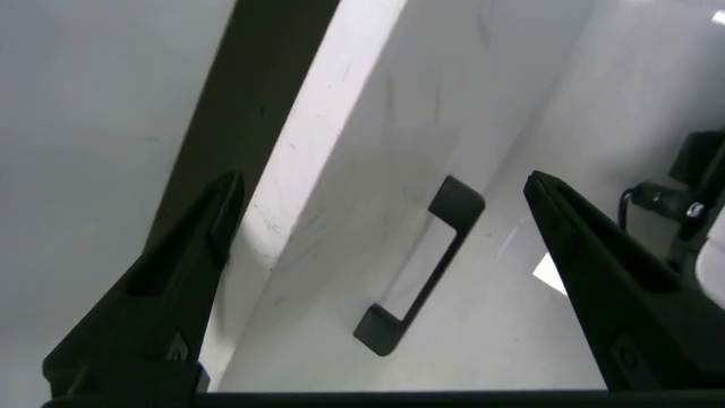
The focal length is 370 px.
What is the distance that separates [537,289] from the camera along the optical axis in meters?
0.555

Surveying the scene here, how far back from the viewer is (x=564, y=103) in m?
0.539

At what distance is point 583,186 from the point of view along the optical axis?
527 millimetres

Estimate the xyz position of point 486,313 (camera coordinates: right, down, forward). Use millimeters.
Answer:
(201, 172, 590)

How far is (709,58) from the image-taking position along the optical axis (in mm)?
461

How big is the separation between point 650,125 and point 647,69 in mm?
76

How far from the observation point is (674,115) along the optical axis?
477 mm

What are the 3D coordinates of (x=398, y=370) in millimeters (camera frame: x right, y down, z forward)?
(65, 294, 658)

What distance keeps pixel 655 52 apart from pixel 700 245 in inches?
12.92

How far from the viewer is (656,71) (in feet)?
1.595

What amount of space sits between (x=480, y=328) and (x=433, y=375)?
0.403 feet

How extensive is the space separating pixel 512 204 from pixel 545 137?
0.363 feet

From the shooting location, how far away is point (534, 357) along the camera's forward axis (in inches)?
21.86

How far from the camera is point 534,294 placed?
0.557m

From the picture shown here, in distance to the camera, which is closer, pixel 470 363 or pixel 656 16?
pixel 656 16

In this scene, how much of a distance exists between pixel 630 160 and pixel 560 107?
0.121 meters

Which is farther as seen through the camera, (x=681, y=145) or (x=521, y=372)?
(x=521, y=372)

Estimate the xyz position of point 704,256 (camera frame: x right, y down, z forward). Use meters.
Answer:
(0.275, 0.040, 0.291)

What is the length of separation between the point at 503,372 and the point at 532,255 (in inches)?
7.58

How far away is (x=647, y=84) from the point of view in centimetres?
49.1
